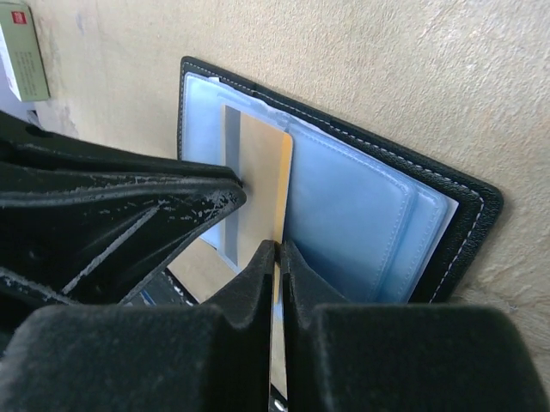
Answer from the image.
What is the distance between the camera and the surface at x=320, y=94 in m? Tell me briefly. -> About 0.120 m from the camera.
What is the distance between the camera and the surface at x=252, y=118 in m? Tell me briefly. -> About 0.144 m from the camera.
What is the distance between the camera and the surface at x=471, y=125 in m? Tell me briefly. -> About 0.087 m from the camera.
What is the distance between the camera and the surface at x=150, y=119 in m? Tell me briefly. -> About 0.231 m from the camera.
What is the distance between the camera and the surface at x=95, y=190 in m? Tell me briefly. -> About 0.117 m from the camera.
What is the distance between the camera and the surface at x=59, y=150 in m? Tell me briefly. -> About 0.125 m from the camera.
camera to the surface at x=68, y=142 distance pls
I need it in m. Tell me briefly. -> Approximately 0.131 m.
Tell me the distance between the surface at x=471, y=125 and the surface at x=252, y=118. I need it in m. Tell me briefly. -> About 0.086 m apart.
